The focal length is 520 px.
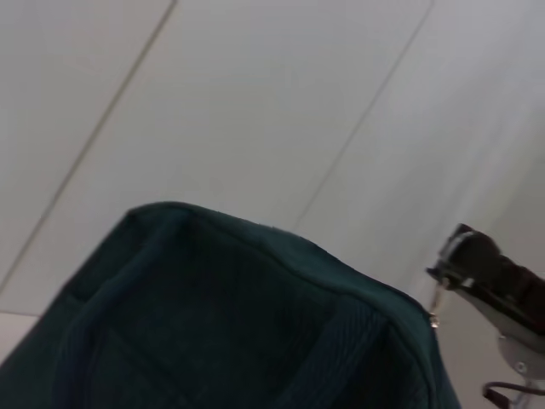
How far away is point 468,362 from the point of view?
5.369 ft

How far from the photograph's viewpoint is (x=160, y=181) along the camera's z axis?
1.683ft

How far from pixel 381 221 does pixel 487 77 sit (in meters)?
0.345

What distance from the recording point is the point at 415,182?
0.978 meters

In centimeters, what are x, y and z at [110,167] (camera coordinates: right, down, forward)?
(-13.9, -3.5, 46.2)

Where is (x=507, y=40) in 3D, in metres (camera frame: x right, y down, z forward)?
(0.448, -0.311, 0.979)

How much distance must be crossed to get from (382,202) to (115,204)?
55.0cm

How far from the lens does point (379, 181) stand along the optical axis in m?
0.864

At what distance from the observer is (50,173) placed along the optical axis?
424mm

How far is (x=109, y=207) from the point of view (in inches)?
19.03

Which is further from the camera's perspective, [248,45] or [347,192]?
[347,192]

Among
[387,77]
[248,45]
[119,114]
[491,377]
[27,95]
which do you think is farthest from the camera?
[491,377]

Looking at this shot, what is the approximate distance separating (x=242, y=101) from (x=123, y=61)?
0.148 meters

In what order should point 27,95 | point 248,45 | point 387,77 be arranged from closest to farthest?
point 27,95 → point 248,45 → point 387,77

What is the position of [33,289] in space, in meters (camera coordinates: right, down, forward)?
(-0.209, 0.074, 0.468)

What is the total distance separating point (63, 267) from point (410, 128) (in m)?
0.592

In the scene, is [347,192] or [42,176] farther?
[347,192]

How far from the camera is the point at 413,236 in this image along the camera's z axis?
1119 mm

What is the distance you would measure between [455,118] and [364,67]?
0.375m

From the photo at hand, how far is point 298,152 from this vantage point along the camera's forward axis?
25.83 inches

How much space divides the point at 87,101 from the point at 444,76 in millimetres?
628

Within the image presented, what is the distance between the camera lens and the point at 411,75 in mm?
774

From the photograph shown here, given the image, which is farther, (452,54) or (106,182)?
(452,54)
